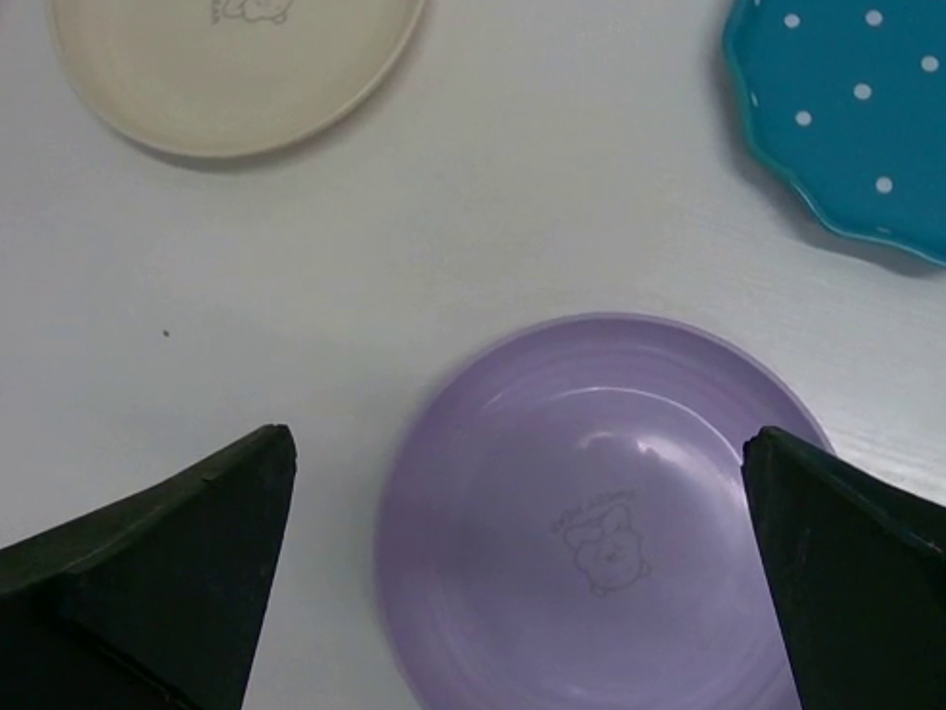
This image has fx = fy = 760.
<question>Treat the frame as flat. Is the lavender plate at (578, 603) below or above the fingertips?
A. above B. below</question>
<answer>B. below</answer>
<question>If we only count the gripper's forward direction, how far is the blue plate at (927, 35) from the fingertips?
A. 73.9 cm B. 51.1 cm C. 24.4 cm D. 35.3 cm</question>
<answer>C. 24.4 cm</answer>
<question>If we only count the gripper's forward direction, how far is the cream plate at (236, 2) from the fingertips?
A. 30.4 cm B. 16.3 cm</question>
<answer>A. 30.4 cm</answer>
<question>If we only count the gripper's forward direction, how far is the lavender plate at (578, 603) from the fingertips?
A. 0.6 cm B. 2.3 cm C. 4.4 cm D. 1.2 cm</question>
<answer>C. 4.4 cm</answer>
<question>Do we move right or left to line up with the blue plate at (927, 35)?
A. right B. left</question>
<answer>A. right</answer>
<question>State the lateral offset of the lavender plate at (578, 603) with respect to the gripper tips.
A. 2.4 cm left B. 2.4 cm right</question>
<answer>B. 2.4 cm right</answer>
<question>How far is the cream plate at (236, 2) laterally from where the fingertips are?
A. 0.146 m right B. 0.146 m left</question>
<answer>B. 0.146 m left</answer>
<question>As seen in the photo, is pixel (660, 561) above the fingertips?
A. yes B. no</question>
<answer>B. no</answer>
